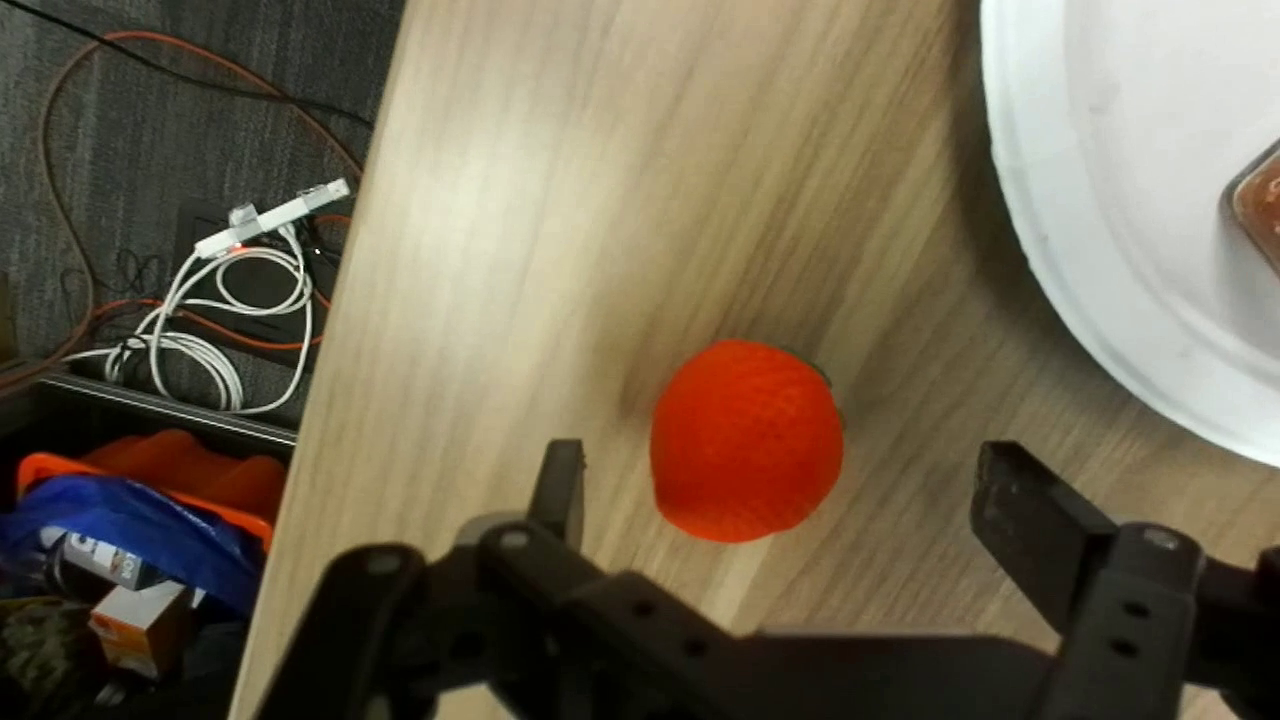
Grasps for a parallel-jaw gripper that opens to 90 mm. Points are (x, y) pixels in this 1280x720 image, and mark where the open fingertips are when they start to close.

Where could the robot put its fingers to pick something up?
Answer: [[608, 441], [874, 386]]

